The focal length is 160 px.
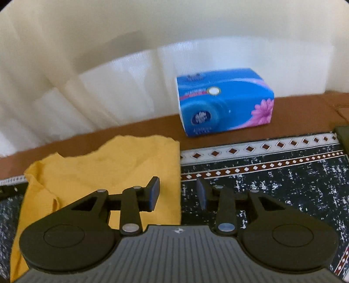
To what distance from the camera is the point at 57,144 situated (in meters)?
0.273

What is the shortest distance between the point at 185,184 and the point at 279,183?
0.336 ft

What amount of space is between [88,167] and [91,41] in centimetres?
17.9

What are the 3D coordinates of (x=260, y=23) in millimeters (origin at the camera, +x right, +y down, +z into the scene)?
(110, -164, 151)

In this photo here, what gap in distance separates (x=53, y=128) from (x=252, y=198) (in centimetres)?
35.7

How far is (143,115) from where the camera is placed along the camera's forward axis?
0.867 ft

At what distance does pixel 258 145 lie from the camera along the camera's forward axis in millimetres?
183

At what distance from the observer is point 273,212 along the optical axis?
6.2cm

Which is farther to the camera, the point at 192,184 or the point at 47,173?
the point at 47,173

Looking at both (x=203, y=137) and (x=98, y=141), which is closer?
(x=203, y=137)

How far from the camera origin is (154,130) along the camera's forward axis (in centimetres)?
24.0

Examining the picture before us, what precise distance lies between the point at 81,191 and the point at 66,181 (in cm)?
3.9

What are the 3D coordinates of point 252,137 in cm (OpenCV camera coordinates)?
(9.4, -1.2, 19.4)

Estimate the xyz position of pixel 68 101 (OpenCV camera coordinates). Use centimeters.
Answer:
(-19.1, -7.7, 22.9)

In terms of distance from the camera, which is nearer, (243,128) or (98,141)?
(243,128)

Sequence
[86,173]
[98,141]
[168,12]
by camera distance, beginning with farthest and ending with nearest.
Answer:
[98,141]
[86,173]
[168,12]

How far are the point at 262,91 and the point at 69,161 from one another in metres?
0.294

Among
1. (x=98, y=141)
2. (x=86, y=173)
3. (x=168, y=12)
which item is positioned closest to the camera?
(x=168, y=12)

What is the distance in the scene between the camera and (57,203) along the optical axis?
168 millimetres

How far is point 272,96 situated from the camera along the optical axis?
169 millimetres

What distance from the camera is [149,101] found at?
0.812 feet

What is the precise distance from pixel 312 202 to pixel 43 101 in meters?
0.427

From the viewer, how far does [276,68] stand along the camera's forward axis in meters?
0.200
